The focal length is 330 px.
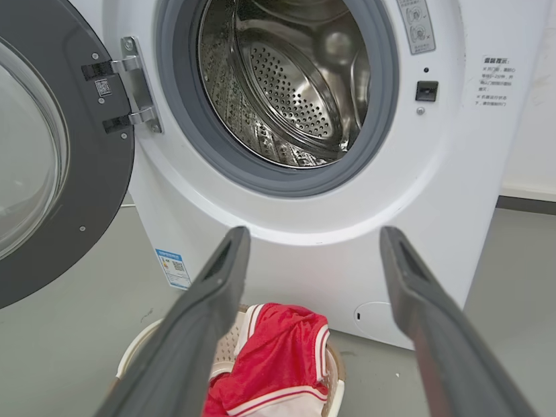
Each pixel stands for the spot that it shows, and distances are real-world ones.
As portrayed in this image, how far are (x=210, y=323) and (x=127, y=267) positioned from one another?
0.97 m

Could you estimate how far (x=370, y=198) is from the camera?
0.47 metres

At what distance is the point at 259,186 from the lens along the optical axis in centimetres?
54.5

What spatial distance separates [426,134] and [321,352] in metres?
0.34

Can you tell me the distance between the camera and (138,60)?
509 mm

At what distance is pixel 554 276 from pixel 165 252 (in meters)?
0.90

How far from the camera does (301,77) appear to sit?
81.1 cm

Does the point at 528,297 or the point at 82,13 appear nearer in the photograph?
the point at 82,13

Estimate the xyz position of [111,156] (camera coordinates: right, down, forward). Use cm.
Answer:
(-24.7, -7.7, 51.8)

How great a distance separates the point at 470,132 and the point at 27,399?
876mm

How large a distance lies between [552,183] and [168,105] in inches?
39.40

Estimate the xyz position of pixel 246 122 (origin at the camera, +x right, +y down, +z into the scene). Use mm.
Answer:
(-78, -211, 829)

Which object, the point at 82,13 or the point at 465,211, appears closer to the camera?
the point at 465,211

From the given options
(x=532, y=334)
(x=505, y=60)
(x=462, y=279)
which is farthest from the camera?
(x=532, y=334)

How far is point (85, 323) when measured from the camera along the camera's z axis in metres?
0.79

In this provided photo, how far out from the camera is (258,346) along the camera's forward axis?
511 mm

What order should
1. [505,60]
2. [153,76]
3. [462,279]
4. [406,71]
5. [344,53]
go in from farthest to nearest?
[344,53] > [153,76] > [462,279] > [406,71] > [505,60]

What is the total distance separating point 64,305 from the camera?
2.805 feet

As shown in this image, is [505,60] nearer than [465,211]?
Yes

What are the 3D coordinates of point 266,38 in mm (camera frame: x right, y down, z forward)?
(-26, -403, 801)

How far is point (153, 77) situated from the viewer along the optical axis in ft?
1.71

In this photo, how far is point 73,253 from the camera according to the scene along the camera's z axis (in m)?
0.52

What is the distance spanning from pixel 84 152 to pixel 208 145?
0.563ft
